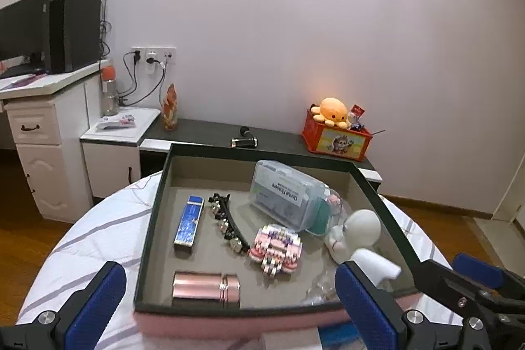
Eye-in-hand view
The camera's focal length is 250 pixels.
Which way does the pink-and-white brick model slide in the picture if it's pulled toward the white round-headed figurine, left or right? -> Right.
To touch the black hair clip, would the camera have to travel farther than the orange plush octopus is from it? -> No.
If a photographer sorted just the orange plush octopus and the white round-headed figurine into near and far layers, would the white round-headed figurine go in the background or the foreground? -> The foreground.
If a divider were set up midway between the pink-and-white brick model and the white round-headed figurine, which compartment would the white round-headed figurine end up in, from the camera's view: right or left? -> Right.
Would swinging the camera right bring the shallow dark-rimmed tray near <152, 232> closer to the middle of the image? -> No.
